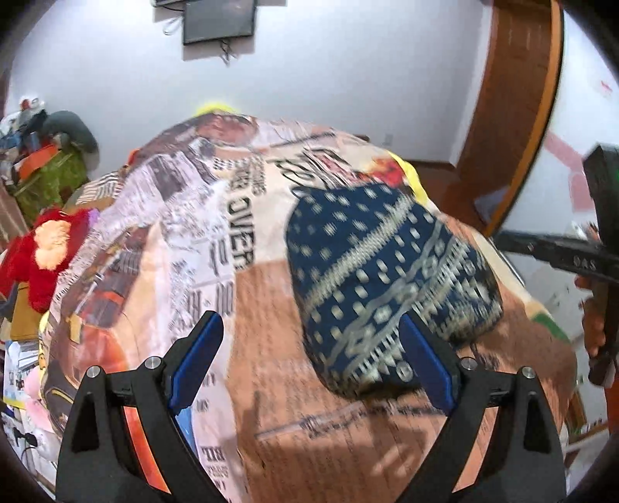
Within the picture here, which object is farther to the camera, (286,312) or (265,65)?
(265,65)

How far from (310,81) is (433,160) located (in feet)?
4.723

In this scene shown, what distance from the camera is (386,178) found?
0.529 metres

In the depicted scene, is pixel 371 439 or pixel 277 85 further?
pixel 277 85

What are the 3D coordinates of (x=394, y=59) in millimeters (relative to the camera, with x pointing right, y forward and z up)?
(595, 1199, 1344)

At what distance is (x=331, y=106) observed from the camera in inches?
55.62

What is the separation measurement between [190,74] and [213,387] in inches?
59.67

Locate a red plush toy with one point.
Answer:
(43, 248)

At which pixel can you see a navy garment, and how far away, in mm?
[387, 271], 207 mm

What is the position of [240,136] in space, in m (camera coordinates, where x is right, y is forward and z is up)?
(-0.208, 0.628, 0.336)

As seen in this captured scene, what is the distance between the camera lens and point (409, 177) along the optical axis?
1.834 feet

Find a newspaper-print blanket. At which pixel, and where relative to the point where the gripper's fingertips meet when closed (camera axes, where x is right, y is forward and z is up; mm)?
[174, 252], offset (-238, 240, 31)

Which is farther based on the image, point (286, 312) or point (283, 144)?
point (283, 144)

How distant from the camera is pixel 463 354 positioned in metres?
0.197

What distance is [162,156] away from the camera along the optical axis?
0.528m

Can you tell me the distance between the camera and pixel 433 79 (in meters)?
1.356

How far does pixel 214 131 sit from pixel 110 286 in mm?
531

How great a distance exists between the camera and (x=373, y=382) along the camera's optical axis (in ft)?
0.491

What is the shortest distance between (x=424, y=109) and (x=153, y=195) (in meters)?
2.007

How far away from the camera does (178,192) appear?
483 millimetres
